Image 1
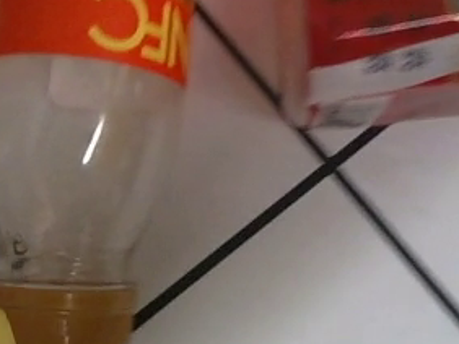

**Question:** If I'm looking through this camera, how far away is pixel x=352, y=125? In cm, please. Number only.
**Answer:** 18.9

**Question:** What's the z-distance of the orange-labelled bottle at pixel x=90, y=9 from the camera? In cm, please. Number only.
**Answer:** 16.2

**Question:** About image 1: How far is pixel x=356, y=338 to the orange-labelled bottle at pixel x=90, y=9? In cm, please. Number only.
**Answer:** 12.2

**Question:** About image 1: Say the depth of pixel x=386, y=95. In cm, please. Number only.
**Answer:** 16.0

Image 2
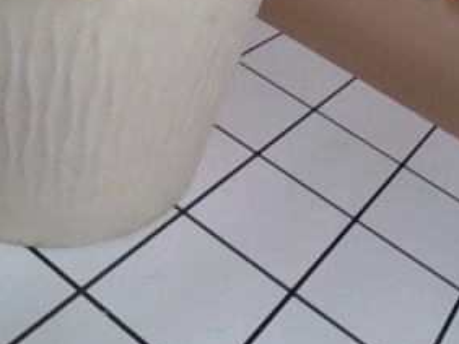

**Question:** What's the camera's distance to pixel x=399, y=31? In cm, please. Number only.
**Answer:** 70.1

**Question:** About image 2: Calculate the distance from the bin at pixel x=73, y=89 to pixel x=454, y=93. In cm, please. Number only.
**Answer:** 49.9

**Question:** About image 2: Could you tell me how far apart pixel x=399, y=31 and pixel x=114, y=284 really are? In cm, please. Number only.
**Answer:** 44.3

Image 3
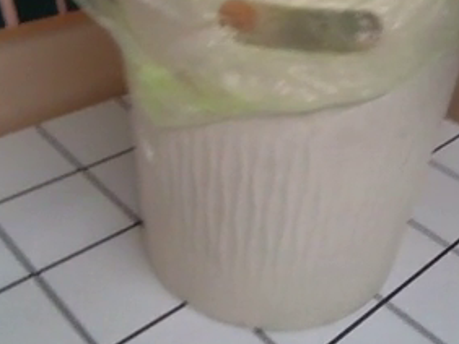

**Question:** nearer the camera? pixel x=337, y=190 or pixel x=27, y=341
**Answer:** pixel x=337, y=190

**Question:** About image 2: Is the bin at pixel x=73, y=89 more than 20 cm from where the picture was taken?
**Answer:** Yes

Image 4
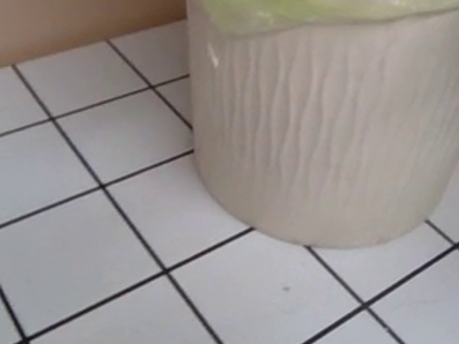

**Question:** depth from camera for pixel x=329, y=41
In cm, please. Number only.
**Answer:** 33.8

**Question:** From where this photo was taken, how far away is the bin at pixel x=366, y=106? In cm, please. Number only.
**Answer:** 36.8

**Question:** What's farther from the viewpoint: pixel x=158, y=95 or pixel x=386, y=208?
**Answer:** pixel x=158, y=95

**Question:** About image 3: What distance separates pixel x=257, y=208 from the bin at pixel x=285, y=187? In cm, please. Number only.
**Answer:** 2.7

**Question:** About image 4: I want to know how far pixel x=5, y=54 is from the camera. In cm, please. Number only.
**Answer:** 64.2

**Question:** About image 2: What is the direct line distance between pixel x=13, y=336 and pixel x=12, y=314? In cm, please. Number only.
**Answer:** 1.5

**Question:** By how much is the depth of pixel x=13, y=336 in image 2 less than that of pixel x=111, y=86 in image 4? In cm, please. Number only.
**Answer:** 23.3

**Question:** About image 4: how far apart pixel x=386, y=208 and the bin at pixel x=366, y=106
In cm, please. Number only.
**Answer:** 11.0

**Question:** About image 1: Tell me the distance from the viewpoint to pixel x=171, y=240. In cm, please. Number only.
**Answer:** 20.6

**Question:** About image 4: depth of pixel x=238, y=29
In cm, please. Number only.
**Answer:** 37.5

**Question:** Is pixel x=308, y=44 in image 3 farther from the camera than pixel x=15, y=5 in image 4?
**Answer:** No

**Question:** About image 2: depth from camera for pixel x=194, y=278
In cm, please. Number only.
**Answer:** 44.6

